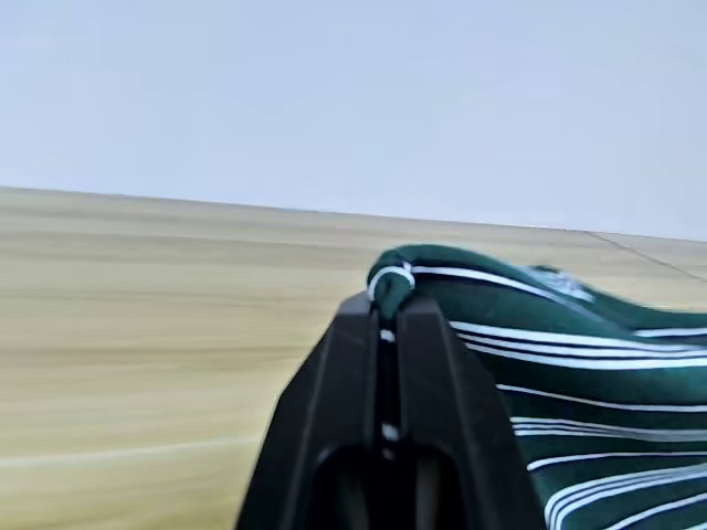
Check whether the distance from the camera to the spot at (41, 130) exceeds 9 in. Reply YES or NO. YES
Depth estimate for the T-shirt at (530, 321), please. The picture puts the T-shirt at (530, 321) at a depth of 4.1 in.
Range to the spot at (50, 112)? The spot at (50, 112) has a depth from the camera of 19.6 in.
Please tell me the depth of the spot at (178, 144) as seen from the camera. The range from the camera to the spot at (178, 144) is 22.1 in.
